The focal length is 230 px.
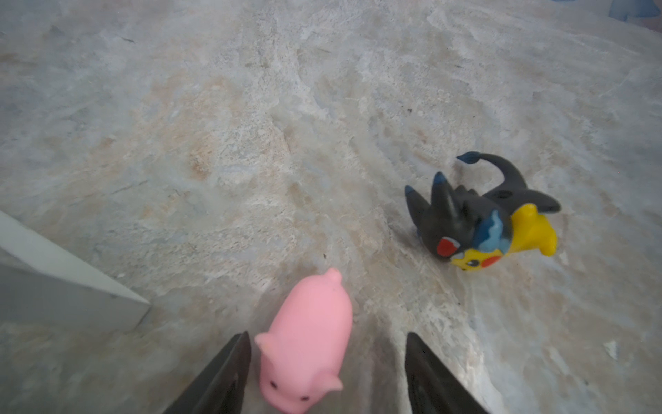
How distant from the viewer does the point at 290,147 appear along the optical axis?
0.506 feet

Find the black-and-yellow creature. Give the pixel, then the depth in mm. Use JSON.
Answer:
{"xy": [483, 222], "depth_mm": 92}

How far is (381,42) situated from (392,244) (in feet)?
0.62

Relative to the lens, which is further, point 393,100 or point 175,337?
point 393,100

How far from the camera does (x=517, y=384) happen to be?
104 mm

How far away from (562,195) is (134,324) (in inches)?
9.91

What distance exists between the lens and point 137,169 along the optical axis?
13.8 centimetres

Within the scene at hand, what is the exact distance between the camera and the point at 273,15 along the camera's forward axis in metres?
0.23

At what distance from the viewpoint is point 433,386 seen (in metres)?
0.07

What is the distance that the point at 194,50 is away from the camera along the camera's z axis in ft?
0.63

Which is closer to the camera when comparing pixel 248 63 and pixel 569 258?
pixel 569 258

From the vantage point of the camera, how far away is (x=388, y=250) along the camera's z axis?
0.13m

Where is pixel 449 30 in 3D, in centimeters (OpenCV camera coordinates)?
(12.7, -17.3, 23.7)

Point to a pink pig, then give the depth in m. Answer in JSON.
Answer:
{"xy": [308, 340], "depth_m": 0.085}

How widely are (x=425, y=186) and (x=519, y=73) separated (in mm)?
167

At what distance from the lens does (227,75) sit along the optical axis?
18.1 centimetres

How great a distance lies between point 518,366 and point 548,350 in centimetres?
1.9

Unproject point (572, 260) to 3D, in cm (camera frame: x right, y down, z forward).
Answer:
(14.2, 2.7, 13.3)

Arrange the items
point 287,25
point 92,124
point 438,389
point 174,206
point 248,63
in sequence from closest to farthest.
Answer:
point 438,389 → point 174,206 → point 92,124 → point 248,63 → point 287,25
